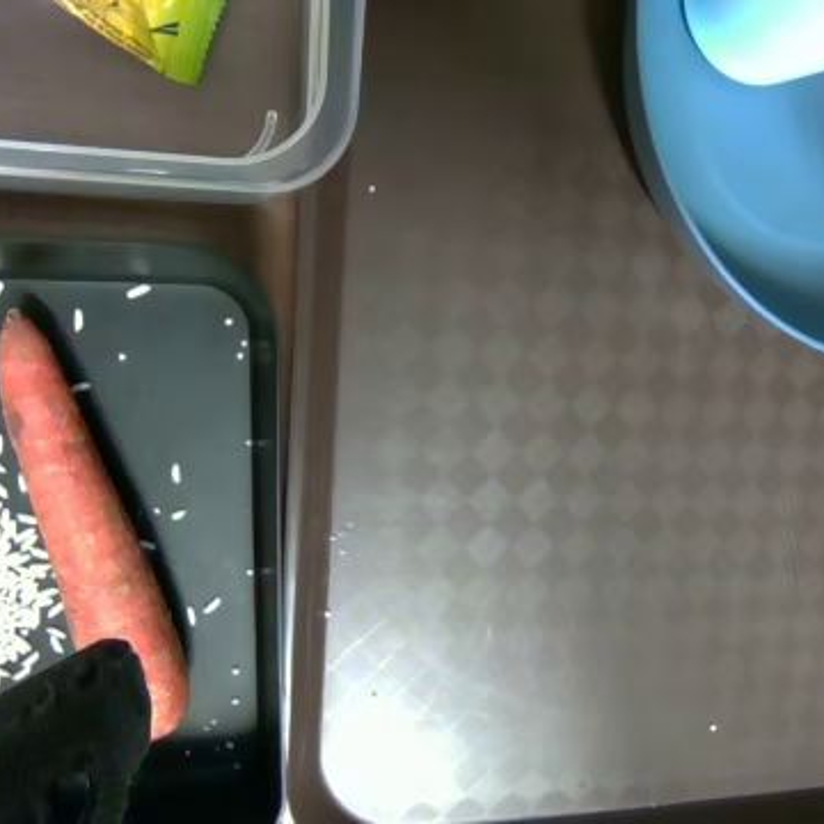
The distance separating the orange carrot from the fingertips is 16.6 cm.
